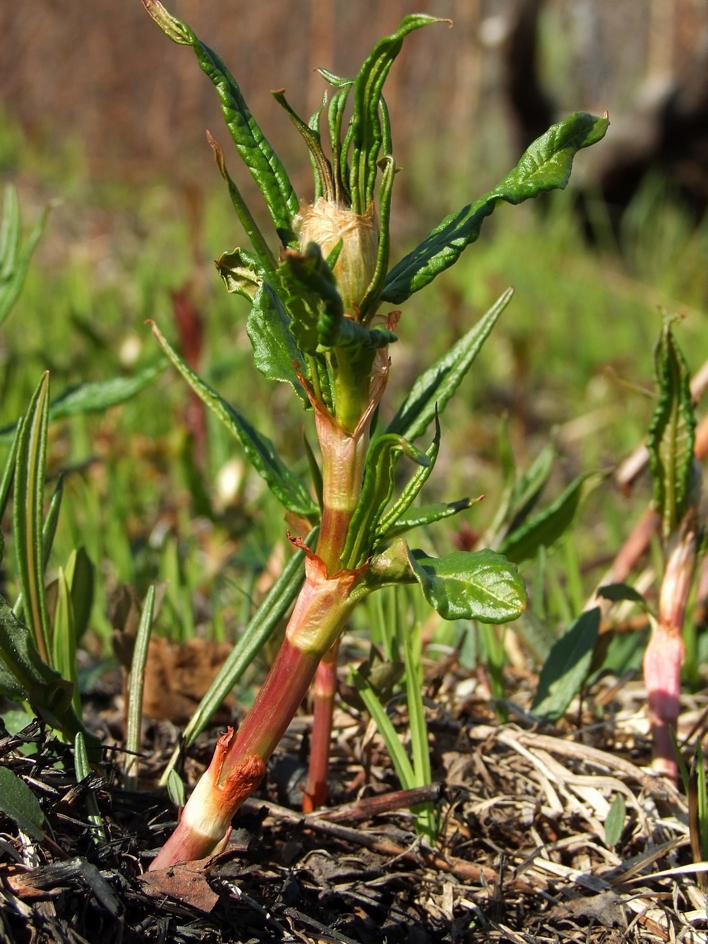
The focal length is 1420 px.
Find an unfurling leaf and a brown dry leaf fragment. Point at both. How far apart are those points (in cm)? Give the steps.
Unfurling leaf: pixel (512, 191), depth ≈ 29.0 cm
Brown dry leaf fragment: pixel (182, 885), depth ≈ 29.6 cm
Difference in the image plane ≈ 15.9 cm
Depth difference = 29.6 − 29.0 = 0.6 cm
Straight-line distance = √(difference in the image plane² + depth difference²) = √(15.9² + 0.6²) = 15.9 cm
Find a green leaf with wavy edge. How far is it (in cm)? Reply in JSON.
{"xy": [32, 514], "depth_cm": 33.9}
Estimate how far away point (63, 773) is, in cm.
31.7
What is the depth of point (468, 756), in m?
0.381
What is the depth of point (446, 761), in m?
0.379
